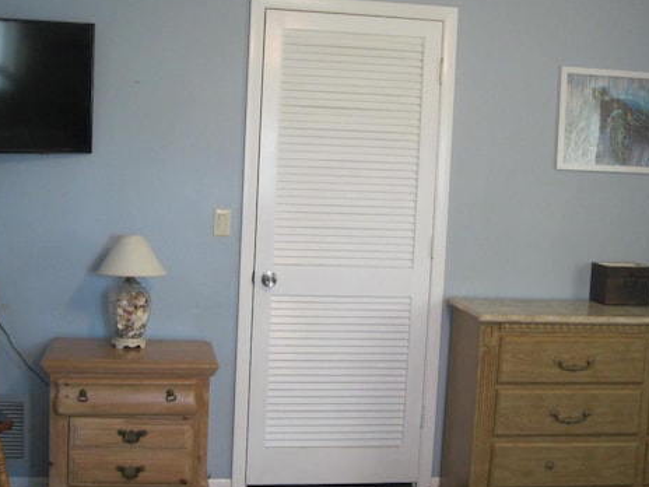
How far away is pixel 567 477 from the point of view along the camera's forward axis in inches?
123

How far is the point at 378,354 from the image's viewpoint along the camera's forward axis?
131 inches

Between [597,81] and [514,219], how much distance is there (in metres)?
0.68

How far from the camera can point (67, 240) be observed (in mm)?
3086

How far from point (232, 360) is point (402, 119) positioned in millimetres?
1197

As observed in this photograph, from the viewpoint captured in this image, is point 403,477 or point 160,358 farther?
point 403,477

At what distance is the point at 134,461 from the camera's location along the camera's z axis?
284 centimetres

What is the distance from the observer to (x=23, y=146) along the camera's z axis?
286cm

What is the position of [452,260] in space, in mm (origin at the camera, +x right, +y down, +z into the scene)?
(534, 73, 3358)

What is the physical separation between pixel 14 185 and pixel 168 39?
0.82 meters

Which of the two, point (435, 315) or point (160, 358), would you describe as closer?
point (160, 358)

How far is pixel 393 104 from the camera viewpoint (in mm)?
3255

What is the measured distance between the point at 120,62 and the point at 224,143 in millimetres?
506

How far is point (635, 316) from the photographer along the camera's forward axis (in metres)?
3.11

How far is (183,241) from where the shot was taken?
10.4 feet

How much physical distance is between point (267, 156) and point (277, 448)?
1.20 meters

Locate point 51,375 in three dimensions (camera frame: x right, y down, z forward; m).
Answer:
(-0.96, 0.46, 2.78)

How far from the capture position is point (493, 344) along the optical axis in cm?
303

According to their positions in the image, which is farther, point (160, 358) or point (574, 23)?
point (574, 23)

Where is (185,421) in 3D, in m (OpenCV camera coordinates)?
(-0.50, 0.64, 2.86)

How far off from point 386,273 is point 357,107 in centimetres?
69
